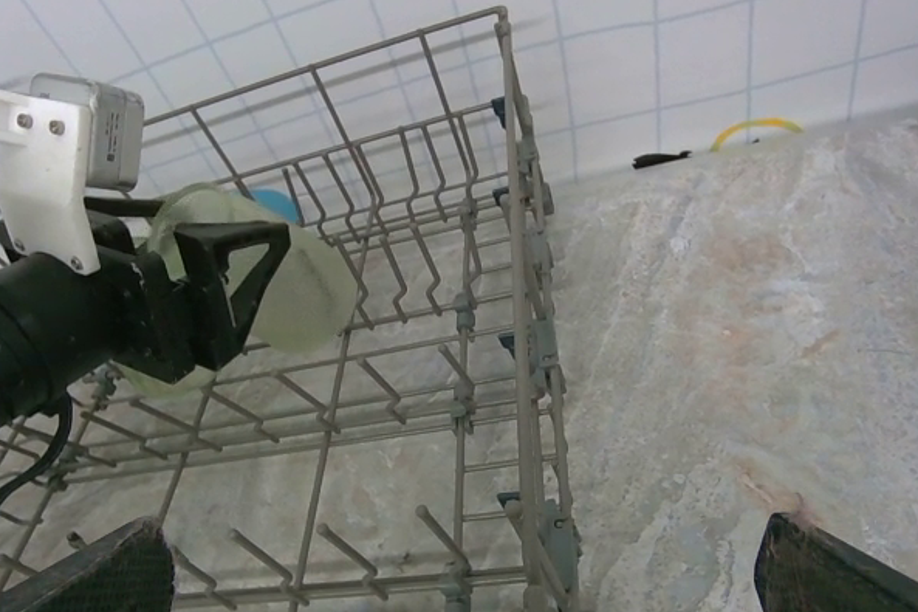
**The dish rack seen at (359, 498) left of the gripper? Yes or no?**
Yes.

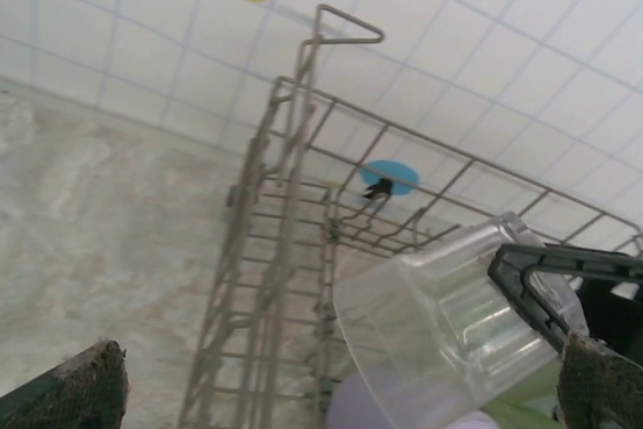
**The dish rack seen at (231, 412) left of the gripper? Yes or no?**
Yes.

